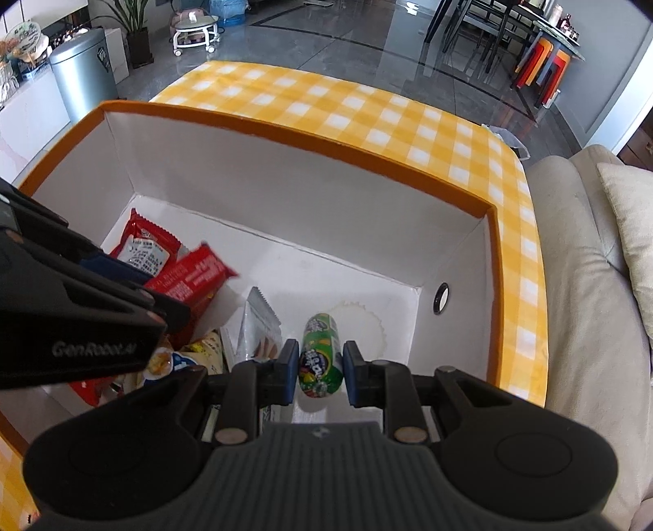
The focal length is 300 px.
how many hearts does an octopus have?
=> An octopus has three hearts.
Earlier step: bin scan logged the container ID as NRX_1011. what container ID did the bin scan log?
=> The bin scan logged container ID NRX_1011.
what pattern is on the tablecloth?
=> Gingham checks
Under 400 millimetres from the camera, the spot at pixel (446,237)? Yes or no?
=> Yes
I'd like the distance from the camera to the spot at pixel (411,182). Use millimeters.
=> Looks like 162 millimetres.
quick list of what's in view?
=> Gripper, white bin with snack packets, green cylindrical item, checked cloth, sofa, trash can, potted plant, stools
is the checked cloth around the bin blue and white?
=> No, it's yellow and white.
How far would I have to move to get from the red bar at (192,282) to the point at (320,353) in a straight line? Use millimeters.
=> Approximately 79 millimetres.
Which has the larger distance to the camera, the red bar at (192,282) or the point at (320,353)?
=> The red bar is farther.
